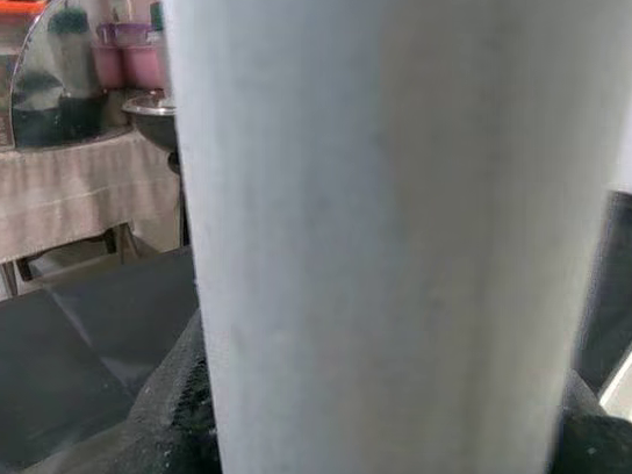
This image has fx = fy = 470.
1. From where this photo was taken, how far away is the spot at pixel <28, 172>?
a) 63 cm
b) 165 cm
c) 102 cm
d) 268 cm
a
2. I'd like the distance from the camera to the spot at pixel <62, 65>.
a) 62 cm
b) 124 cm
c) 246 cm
a
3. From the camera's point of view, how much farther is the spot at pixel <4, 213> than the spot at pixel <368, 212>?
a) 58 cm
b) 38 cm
a
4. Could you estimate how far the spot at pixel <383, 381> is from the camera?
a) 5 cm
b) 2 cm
a
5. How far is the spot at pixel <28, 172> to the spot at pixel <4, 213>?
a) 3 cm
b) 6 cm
b
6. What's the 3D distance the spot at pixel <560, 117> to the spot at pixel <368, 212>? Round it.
2 cm
